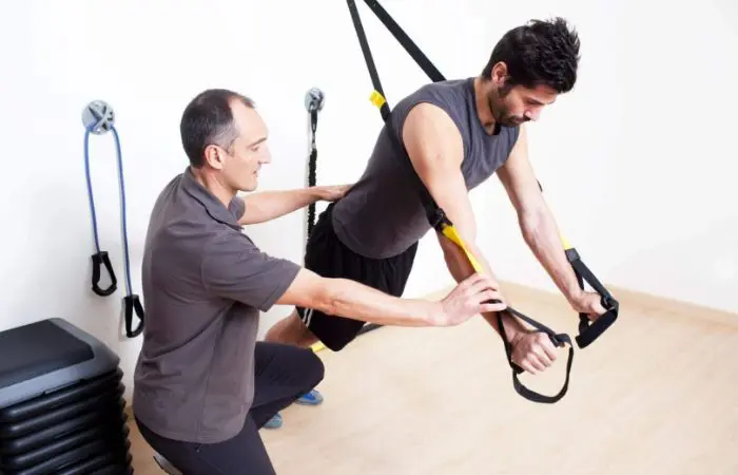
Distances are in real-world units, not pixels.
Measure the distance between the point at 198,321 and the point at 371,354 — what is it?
1393 mm

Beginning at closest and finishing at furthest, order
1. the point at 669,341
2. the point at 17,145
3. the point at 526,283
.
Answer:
1. the point at 17,145
2. the point at 669,341
3. the point at 526,283

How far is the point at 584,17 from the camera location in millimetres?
2988

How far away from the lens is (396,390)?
2.39 meters

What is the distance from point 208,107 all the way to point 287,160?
1081 mm

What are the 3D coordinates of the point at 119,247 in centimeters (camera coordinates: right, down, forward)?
(-75, 3, 206)

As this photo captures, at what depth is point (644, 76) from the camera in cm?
289

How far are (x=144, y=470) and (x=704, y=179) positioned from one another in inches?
94.8

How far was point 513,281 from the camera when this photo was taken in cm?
346

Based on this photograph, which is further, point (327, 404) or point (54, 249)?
point (327, 404)

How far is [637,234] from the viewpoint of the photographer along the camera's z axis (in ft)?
10.0

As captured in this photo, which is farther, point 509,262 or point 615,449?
point 509,262

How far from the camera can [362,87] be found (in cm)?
267

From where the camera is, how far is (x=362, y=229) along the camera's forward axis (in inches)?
73.2

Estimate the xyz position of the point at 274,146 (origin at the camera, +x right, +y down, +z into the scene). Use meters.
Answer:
(-0.33, -0.32, 2.38)

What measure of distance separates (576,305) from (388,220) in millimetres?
522

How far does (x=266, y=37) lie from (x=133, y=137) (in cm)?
57

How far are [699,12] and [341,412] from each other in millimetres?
2097

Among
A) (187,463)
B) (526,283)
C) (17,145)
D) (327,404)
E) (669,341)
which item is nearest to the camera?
(187,463)

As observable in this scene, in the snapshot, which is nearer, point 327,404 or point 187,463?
point 187,463

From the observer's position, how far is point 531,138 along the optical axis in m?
3.25

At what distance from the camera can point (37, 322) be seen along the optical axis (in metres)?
1.79

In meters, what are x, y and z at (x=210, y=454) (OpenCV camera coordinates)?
(-0.33, 0.44, 1.40)
